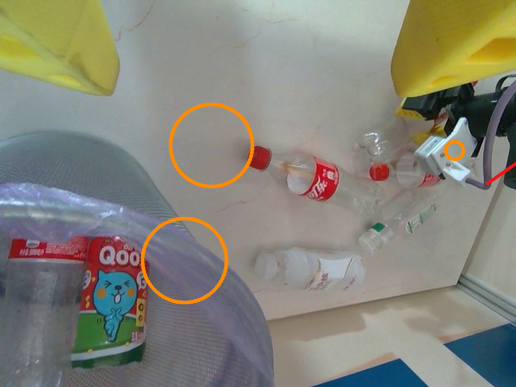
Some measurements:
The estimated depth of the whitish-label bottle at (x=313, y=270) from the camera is 49.3 cm.
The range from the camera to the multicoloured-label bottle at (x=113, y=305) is 28.5 cm.
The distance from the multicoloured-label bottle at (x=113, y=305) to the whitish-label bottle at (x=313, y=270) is 30.1 cm.
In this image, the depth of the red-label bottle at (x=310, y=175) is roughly 42.9 cm.
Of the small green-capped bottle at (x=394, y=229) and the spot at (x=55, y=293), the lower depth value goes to the spot at (x=55, y=293).
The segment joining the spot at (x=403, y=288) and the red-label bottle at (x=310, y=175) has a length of 47.0 cm.
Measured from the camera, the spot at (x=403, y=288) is 73.0 cm away.
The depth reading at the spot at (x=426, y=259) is 73.1 cm.
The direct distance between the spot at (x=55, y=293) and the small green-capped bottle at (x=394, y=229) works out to 51.2 cm.
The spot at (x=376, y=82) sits 49.4 cm from the camera.
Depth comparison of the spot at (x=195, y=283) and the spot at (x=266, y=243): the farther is the spot at (x=266, y=243).
